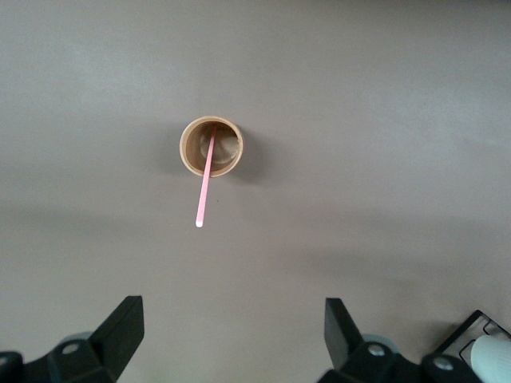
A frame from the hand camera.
(1) Answer right or left: which side of the gripper is the tan-brown cup at pixel x=211, y=145 on in the image?
Solution: left
(2) In the frame, is the chopstick at pixel x=204, y=188 right or left of the jaws?
Solution: left
(3) gripper goes 9 cm forward, fingertips short of the chopstick at pixel x=204, y=188?
Solution: yes
